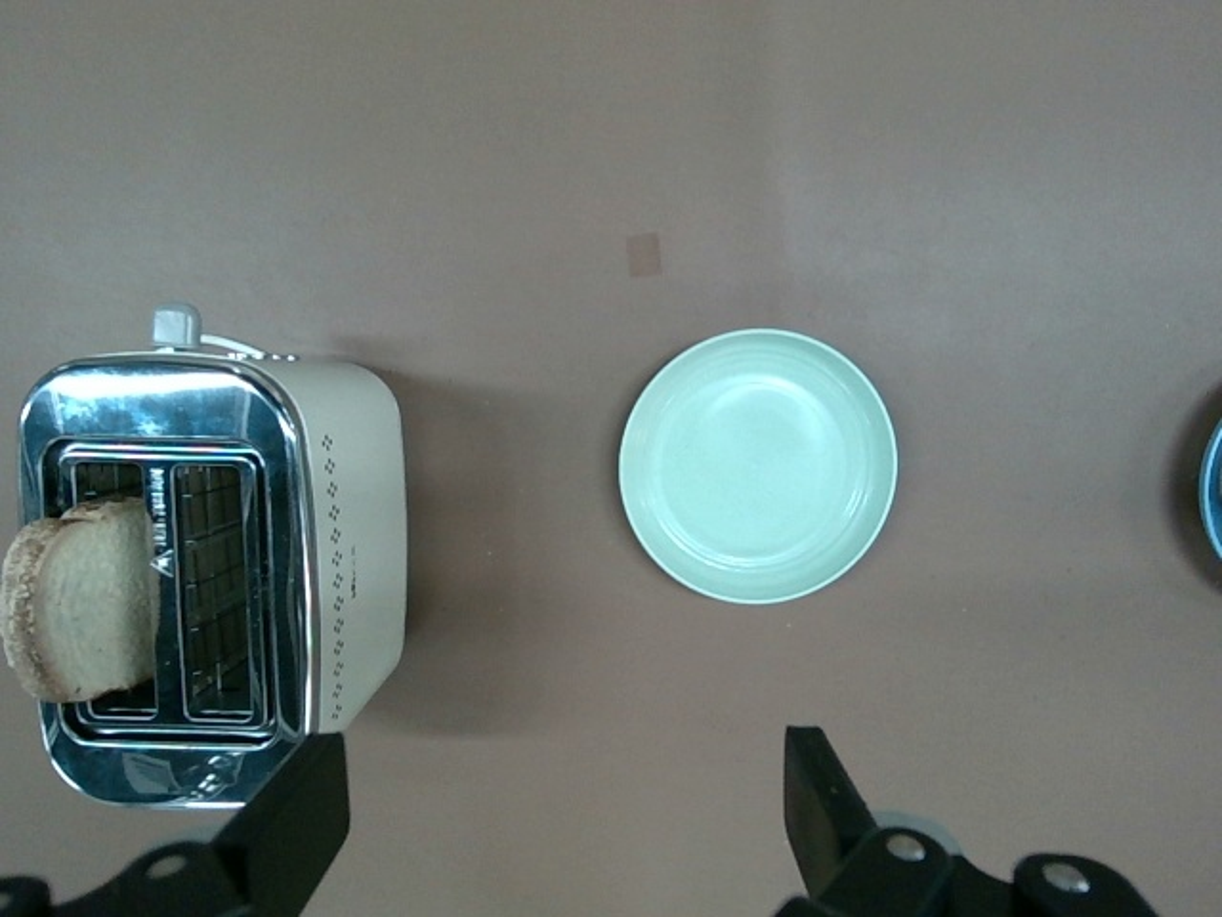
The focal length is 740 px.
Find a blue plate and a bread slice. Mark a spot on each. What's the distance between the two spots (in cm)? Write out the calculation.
Blue plate: pixel (757, 449), depth ≈ 54.5 cm
Bread slice: pixel (79, 581), depth ≈ 36.2 cm
Difference in the image plane ≈ 37.5 cm
Depth difference = 54.5 - 36.2 = 18.3 cm
Total distance = √(difference in the image plane² + depth difference²) = √(37.5² + 18.3²) = 41.7 cm
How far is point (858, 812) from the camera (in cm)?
11.6
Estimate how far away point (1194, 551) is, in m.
0.558
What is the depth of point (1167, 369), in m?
0.541
